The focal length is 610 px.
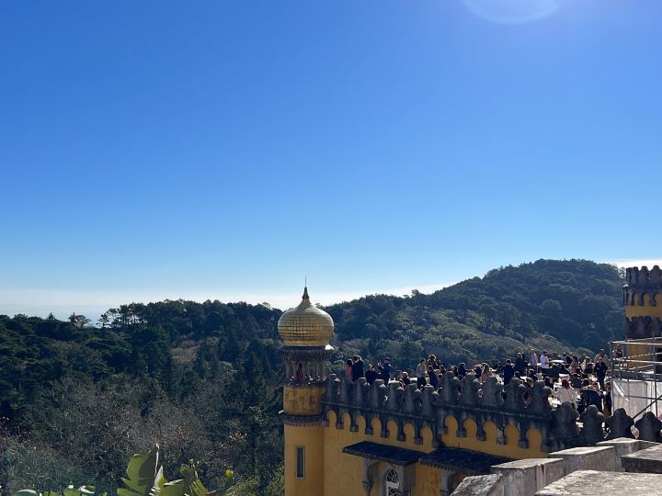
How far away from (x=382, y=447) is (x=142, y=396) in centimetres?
3990

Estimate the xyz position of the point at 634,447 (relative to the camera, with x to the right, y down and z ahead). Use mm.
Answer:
(3500, 2308, 7116)

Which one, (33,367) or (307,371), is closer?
(307,371)

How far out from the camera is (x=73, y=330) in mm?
78584

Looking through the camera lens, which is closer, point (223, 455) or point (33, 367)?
point (223, 455)

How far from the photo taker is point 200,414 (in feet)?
155

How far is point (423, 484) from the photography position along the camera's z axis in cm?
1604

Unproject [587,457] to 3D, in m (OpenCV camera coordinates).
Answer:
(2.63, 2.16, 6.34)

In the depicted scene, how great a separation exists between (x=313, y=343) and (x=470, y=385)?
575 centimetres

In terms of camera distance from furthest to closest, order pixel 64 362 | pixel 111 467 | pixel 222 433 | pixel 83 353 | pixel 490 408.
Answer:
1. pixel 83 353
2. pixel 64 362
3. pixel 222 433
4. pixel 111 467
5. pixel 490 408

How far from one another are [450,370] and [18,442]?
34.3 meters

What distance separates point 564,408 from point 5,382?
59.1 meters

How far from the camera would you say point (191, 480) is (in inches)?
414

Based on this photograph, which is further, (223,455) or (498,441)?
(223,455)

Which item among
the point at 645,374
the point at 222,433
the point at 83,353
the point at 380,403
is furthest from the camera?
the point at 83,353

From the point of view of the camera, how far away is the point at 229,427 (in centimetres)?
4693

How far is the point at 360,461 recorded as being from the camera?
1757 cm

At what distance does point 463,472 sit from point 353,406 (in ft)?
15.2

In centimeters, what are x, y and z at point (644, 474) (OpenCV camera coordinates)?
(242, 175, 477)

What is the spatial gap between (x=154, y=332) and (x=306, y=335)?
61.7 metres

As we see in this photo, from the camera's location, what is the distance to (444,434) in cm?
1541

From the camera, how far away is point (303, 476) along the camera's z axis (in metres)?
19.1

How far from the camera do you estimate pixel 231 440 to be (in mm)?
44538
